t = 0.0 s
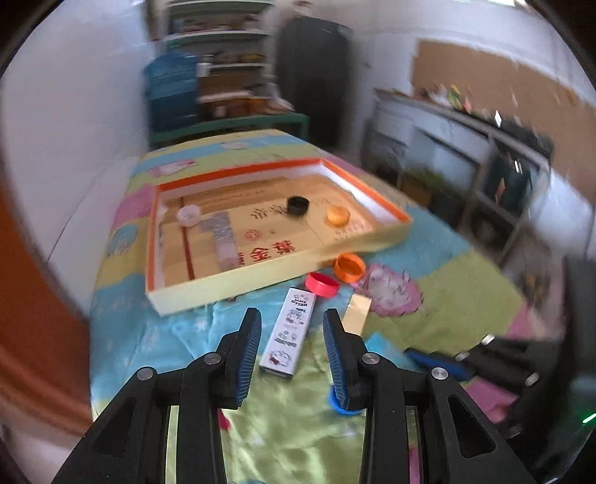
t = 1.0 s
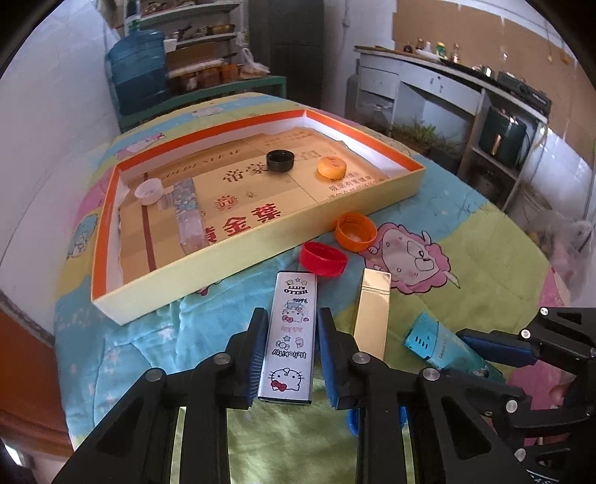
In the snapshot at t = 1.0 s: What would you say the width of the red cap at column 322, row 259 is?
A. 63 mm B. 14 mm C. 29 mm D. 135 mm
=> C. 29 mm
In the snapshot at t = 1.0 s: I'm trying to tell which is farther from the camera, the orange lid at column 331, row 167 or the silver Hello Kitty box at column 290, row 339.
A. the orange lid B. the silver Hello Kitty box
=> A. the orange lid
